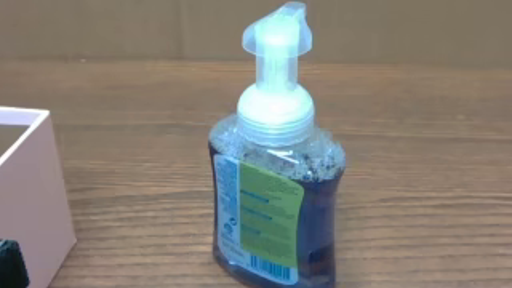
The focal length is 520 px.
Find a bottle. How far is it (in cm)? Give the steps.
Pixel: (277, 157)
Opposite edges: (210, 152), (343, 152)
Span in pixels = 343 - 210 = 133 px
Physical span ≈ 7.5 cm
Distance from the camera = focal length * physical span / span in pixels = 520 * 7.5 / 133 = 29.3 cm
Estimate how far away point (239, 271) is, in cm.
32.1
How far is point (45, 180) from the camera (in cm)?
30.8
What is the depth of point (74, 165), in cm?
43.8
